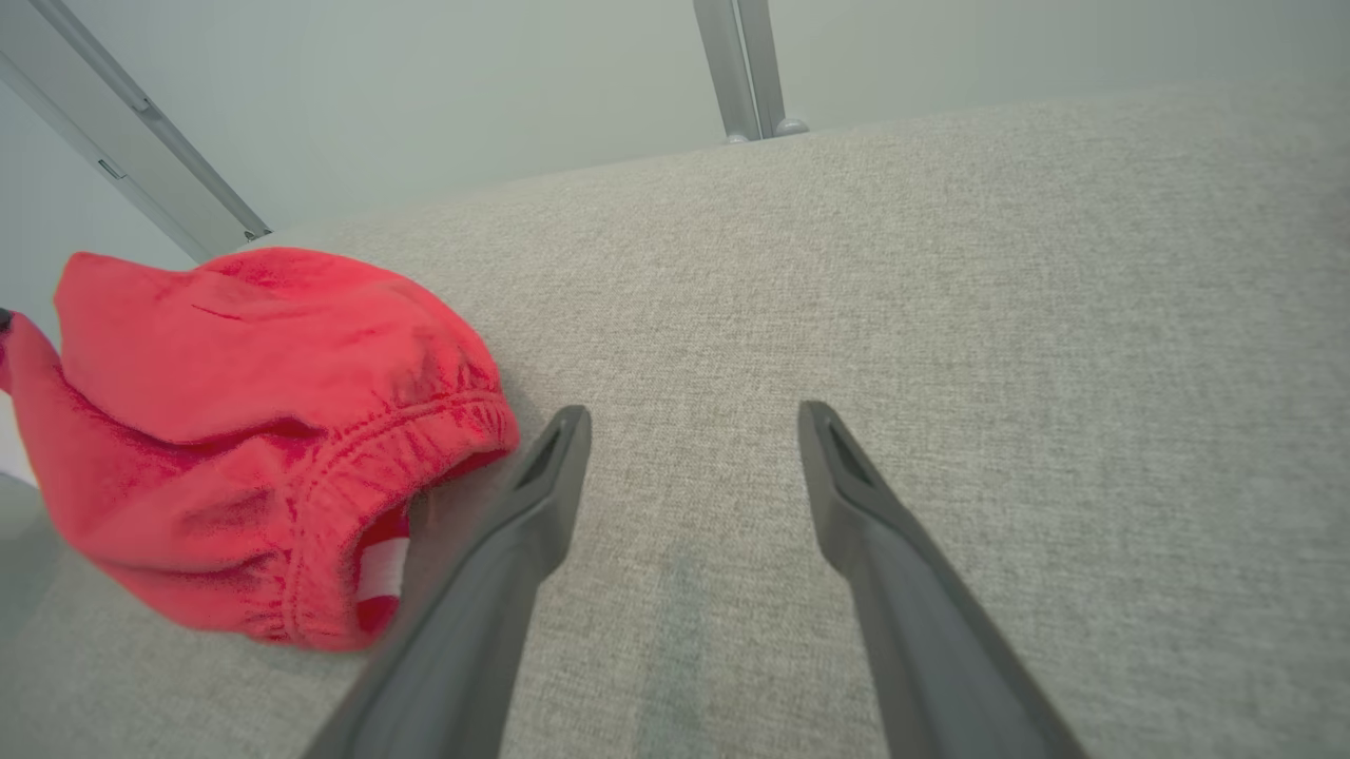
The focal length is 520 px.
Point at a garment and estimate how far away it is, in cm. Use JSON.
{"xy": [243, 421], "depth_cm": 13.6}
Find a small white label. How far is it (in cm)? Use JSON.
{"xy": [383, 570], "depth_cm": 14.6}
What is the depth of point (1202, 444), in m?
0.12
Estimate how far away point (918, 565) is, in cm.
7.1
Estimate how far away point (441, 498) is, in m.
0.17
